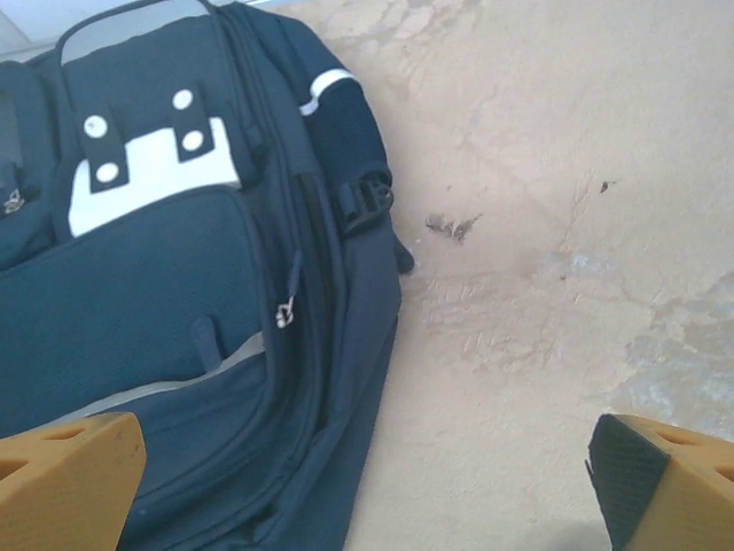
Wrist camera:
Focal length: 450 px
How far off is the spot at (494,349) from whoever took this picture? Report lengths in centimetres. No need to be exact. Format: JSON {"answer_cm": 25}
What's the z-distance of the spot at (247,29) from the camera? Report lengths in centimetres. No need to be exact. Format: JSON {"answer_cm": 33}
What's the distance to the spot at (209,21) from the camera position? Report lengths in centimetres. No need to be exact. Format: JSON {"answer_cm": 32}
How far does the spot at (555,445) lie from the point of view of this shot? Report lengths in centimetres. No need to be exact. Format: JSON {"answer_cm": 23}
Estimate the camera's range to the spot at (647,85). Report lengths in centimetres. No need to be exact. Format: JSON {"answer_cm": 31}
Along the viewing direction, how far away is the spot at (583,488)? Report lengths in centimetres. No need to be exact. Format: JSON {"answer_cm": 22}
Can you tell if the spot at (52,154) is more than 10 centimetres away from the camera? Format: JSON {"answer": true}
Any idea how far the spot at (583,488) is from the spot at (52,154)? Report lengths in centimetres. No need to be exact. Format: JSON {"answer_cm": 37}
